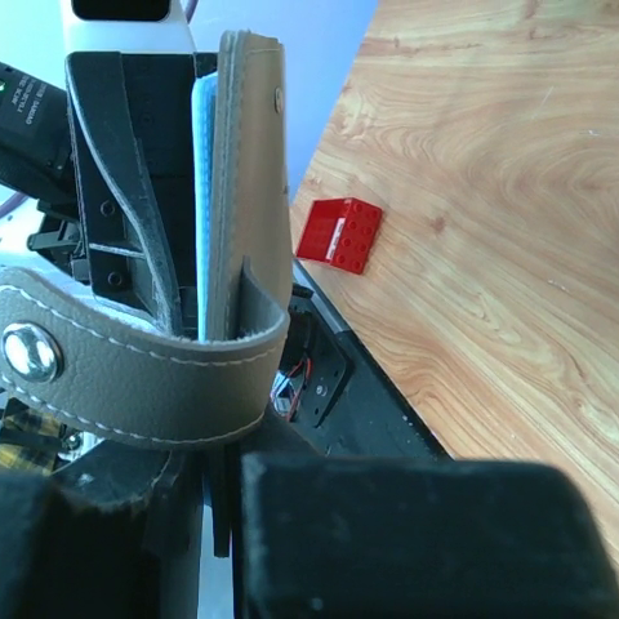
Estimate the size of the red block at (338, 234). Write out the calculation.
Actual size ≈ 6.3 cm
Edge pixels: (329, 264), (351, 198)
Size in pixels = √((351 − 329)² + (264 − 198)²) = 70 px
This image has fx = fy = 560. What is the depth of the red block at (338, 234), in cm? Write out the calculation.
Distance = focal length × actual size / size in pixels = 560 × 6.3 / 70 = 50.4 cm
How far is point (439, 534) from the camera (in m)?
0.031
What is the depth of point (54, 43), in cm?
67.6
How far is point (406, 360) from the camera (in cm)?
40.6
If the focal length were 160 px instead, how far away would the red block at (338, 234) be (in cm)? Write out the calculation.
Distance = focal length × actual size / size in pixels = 160 × 6.3 / 70 = 14.4 cm
